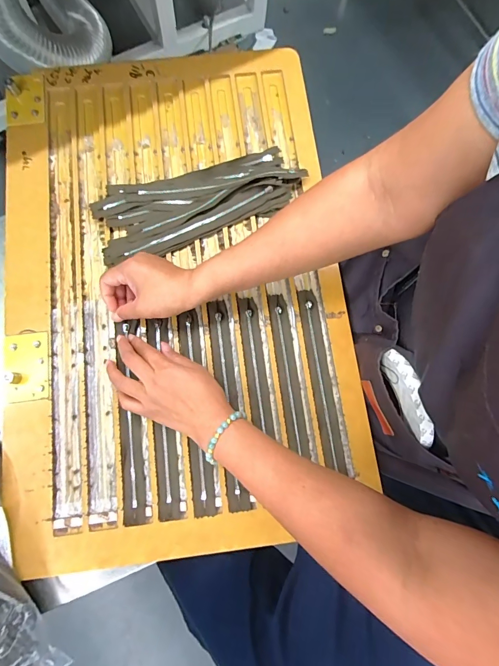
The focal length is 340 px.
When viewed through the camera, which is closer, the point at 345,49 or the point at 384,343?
the point at 384,343

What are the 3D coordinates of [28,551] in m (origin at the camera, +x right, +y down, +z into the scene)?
(-0.254, 0.250, 0.378)

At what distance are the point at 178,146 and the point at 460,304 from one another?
0.44 m

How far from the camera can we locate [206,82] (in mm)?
515

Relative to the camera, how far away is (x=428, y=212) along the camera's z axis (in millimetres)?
296

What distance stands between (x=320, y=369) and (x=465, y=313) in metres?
0.23

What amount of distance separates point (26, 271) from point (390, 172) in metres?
0.45

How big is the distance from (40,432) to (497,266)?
480 millimetres

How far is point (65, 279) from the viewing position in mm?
449

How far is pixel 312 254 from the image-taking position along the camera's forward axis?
35.3 cm

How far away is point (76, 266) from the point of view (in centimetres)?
45.1

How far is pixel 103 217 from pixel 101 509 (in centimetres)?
38.0

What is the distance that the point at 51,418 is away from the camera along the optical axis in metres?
0.41

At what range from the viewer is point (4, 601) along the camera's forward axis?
34.5cm

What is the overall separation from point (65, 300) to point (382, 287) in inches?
16.43

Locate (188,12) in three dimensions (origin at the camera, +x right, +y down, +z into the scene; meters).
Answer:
(-0.259, -1.345, 1.377)

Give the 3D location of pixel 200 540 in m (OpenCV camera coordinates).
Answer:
(-0.057, 0.240, 0.390)

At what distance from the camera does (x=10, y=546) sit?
1.225 ft

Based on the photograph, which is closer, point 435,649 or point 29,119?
point 435,649

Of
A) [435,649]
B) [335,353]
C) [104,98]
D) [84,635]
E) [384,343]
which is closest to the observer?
[435,649]

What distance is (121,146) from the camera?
1.613 ft

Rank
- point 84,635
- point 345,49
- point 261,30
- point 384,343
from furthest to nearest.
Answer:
point 345,49
point 261,30
point 84,635
point 384,343

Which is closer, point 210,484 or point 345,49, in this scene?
point 210,484
